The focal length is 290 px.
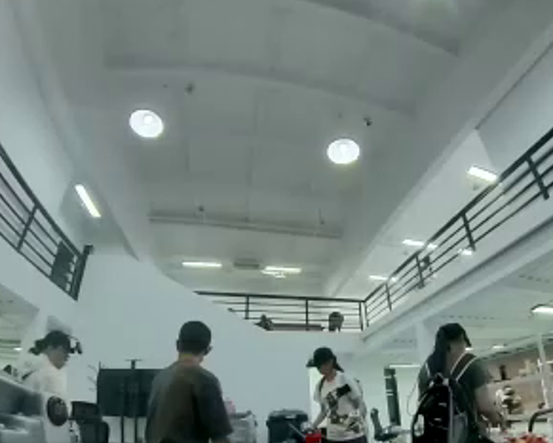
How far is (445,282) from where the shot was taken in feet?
11.590

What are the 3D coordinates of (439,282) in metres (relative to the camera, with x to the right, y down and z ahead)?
(2.345, 0.782, 3.657)

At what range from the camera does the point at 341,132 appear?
524.2 cm

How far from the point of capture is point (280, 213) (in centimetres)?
695.3

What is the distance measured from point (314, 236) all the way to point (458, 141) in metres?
4.068

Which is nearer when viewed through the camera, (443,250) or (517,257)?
(517,257)

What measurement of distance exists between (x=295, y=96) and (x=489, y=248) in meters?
3.780

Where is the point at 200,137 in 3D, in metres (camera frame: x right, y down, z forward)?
(-1.411, -1.559, 5.679)

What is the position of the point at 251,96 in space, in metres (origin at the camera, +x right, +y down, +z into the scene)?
(-0.453, -2.064, 4.990)

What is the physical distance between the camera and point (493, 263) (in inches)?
109.73

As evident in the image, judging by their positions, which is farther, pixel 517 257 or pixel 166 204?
pixel 166 204

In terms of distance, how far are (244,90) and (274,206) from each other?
264.8 cm

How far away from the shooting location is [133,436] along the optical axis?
10.206 ft

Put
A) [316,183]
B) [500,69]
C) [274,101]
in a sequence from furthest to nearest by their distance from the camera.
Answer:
[316,183], [274,101], [500,69]

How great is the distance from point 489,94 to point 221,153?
4596mm

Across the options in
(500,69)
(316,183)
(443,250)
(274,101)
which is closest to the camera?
(500,69)

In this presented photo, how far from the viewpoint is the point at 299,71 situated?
459.4cm

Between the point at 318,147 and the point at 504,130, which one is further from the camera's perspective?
the point at 318,147

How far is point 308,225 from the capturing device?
7.127m

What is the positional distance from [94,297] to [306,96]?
460.7 centimetres

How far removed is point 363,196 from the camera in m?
6.375

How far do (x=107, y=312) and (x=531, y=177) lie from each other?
20.029 feet

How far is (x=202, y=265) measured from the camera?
312.30 inches
